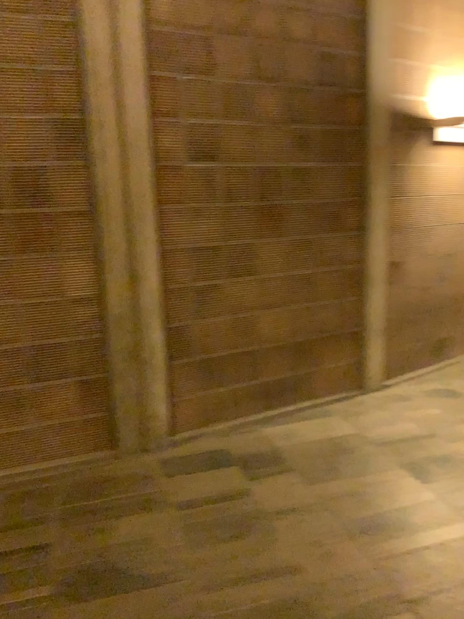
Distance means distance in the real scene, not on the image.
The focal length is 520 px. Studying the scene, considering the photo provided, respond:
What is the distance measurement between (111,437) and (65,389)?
435mm

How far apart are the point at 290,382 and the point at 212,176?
1.59m

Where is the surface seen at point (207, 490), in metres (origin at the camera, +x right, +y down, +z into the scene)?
(-0.14, 1.02, 2.87)

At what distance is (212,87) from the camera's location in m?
3.20

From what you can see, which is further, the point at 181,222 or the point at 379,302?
the point at 379,302

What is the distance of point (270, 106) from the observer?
3408 millimetres

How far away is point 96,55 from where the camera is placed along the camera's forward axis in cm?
285

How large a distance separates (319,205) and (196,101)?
1142 millimetres

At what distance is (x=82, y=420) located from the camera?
3.19m

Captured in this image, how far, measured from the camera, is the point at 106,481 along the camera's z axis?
3002 mm

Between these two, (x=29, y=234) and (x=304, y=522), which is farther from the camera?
(x=29, y=234)

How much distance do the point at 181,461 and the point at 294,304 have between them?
136 centimetres

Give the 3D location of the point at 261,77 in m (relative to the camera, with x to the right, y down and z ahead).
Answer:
(0.18, -1.49, 3.34)

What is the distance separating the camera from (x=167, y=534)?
2.50 meters

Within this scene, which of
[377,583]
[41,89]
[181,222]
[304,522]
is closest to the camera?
[377,583]

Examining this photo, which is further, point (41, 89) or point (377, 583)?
point (41, 89)

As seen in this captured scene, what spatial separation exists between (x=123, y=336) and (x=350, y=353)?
1.87 metres

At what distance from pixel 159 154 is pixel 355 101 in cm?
158

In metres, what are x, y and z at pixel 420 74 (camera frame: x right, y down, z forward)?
(1.47, -1.82, 4.04)

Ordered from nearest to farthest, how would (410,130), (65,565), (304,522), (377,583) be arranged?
(377,583)
(65,565)
(304,522)
(410,130)

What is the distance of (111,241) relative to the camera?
305cm

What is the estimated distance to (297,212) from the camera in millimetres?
3639

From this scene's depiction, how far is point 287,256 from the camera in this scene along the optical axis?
366 cm
